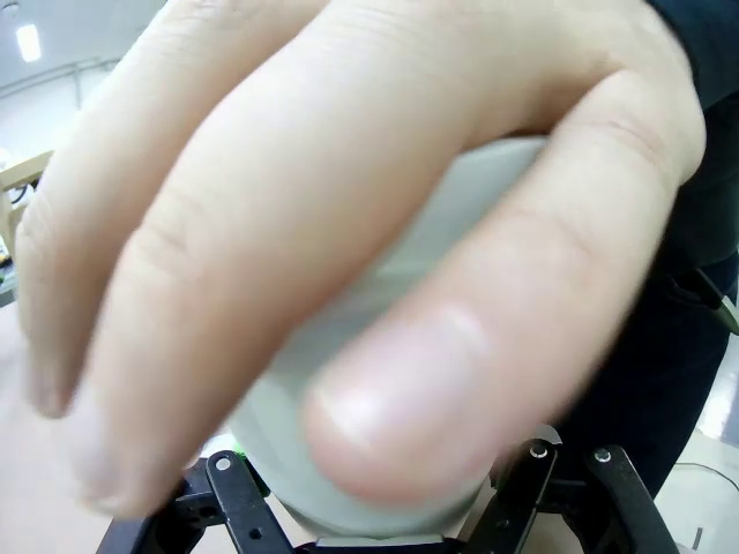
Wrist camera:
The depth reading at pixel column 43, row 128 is 167.2 inches.
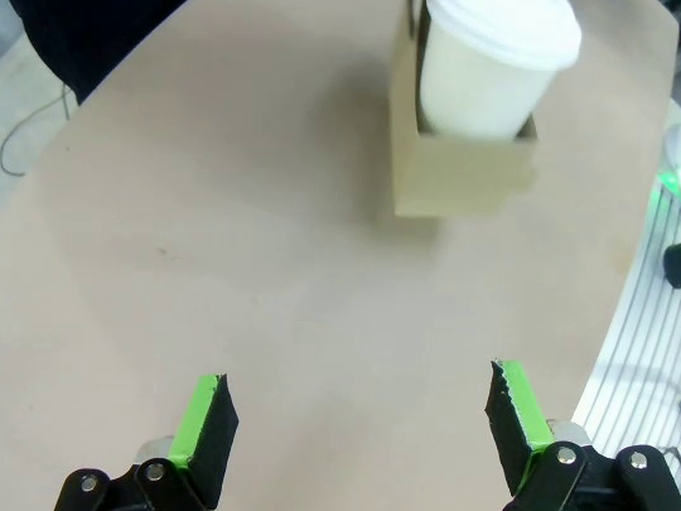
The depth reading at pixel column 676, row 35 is 25.1 inches.
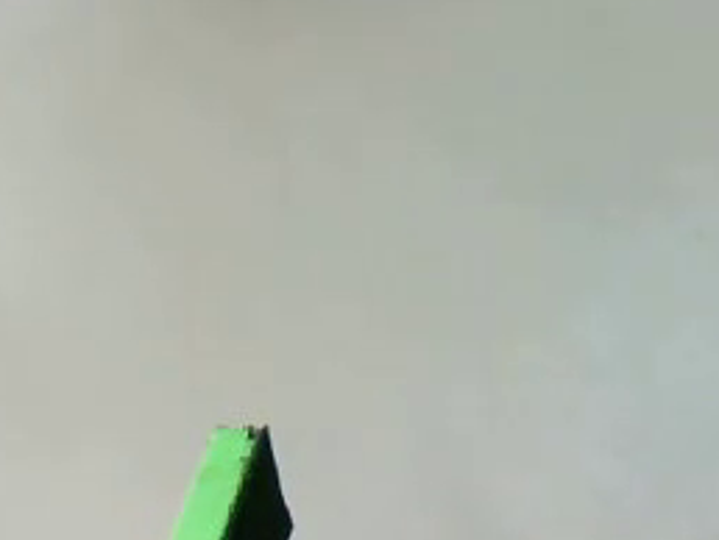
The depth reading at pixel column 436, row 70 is 12.1 inches.
